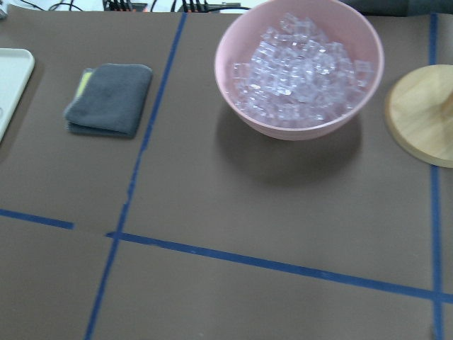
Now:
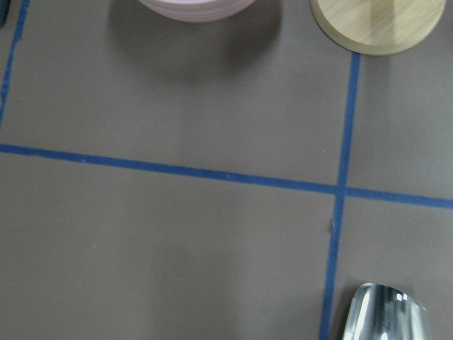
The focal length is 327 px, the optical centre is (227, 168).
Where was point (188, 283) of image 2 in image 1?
out of view
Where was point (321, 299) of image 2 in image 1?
out of view
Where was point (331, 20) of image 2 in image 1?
[408, 138]
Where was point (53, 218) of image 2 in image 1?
[161, 303]
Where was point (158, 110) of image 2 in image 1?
[256, 210]
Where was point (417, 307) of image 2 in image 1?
out of view
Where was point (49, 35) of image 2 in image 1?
[169, 147]
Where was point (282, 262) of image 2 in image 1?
out of view
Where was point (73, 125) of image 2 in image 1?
[183, 220]
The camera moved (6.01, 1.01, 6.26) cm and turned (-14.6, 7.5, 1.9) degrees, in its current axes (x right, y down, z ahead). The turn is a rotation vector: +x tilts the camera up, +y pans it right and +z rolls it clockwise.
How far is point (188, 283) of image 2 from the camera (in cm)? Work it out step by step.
Same point in image 1: out of view, so can't triangulate
Estimated depth ≈ 35.3 cm
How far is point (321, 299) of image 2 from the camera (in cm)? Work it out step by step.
Same point in image 1: out of view, so can't triangulate
Estimated depth ≈ 34.5 cm
